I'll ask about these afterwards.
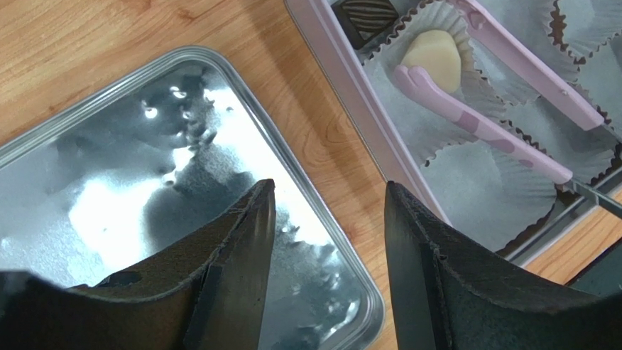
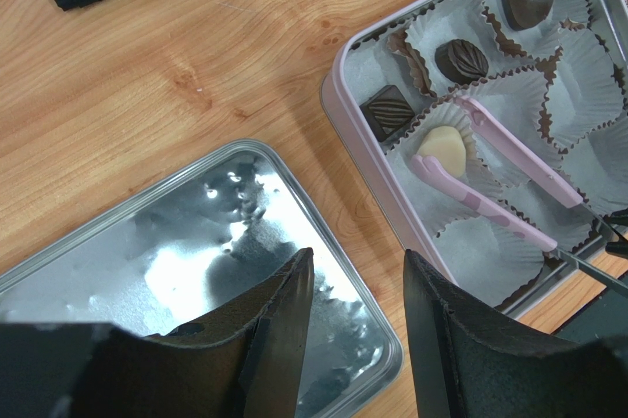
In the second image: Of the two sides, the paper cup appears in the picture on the right.
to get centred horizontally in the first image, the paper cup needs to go left.
